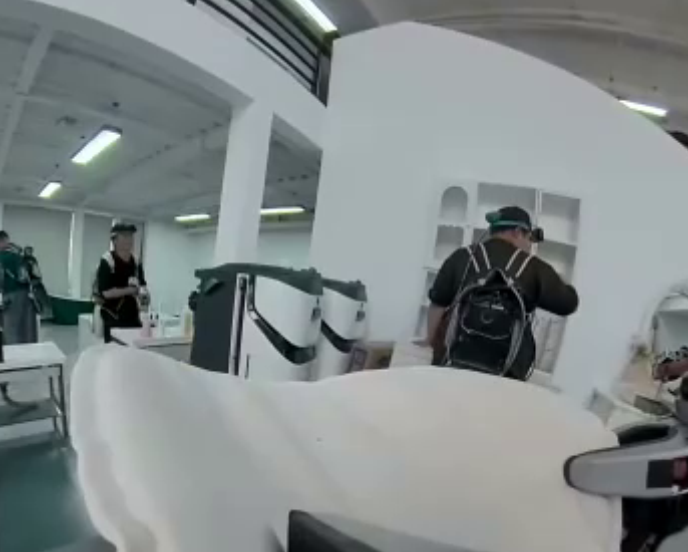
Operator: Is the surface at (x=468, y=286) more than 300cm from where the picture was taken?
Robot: no
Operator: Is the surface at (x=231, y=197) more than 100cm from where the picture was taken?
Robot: yes
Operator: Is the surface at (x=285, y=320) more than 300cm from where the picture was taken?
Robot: no
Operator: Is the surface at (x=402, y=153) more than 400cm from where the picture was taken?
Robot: no
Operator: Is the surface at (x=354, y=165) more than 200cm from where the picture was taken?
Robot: yes
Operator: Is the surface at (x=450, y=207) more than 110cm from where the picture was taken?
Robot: yes
